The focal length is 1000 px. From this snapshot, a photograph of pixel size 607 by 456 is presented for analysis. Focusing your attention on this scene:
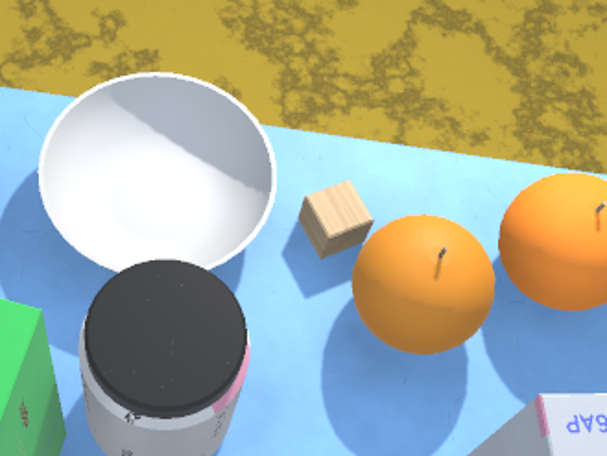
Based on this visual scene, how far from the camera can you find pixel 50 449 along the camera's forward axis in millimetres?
513

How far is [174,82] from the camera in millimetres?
635

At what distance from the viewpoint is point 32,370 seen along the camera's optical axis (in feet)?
1.340

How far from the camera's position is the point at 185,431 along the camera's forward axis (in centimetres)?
47.5

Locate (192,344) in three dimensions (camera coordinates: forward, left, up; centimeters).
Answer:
(46.8, 5.3, -5.5)

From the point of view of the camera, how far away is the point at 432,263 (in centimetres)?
55.8

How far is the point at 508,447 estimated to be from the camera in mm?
398

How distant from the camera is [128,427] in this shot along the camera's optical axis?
0.474 m

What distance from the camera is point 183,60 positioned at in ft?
5.905

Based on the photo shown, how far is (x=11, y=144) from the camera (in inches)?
25.04

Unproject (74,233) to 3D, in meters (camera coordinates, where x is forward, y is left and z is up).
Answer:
(0.590, 0.137, -0.003)
